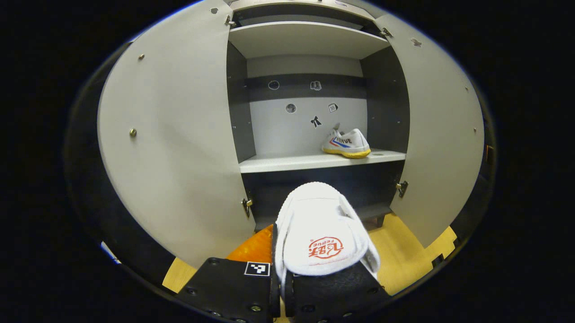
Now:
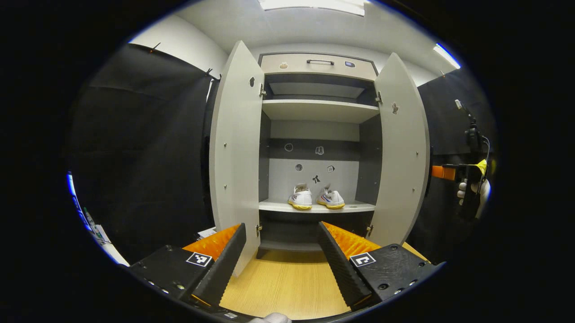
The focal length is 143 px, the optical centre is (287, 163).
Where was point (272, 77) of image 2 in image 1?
[242, 14]
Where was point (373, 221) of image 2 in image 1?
[404, 176]
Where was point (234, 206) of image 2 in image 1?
[182, 173]
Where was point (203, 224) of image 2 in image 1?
hidden
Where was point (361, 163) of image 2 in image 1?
[370, 101]
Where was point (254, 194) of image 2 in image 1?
[228, 151]
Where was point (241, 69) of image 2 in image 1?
out of view
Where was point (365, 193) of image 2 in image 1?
[382, 138]
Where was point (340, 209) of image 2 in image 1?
[364, 159]
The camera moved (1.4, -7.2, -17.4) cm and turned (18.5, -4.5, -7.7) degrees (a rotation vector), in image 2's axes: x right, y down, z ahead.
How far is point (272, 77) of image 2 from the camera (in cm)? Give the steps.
In image 1: (242, 14)
Lens distortion: too large to triangulate
Depth by eye ≈ 48.0 cm
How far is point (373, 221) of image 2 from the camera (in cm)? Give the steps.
In image 1: (404, 176)
Lens distortion: too large to triangulate
Depth by eye ≈ 40.9 cm
